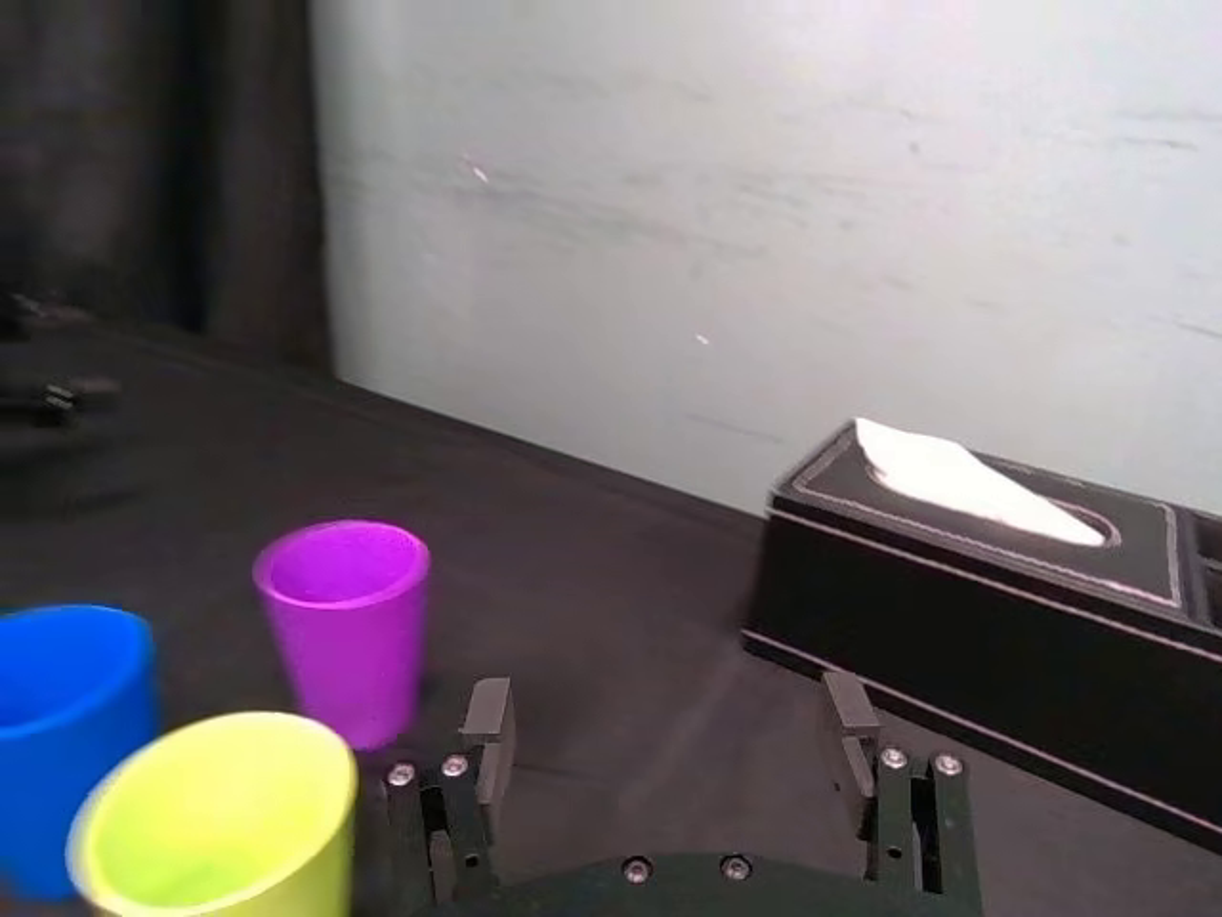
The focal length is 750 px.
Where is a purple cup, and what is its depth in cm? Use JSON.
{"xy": [348, 623], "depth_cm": 27.9}
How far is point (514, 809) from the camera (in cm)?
29.8
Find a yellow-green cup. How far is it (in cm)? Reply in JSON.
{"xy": [222, 820], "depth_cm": 22.0}
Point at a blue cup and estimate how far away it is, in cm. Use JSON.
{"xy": [69, 738], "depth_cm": 22.0}
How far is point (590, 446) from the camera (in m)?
0.937
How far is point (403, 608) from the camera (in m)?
0.294
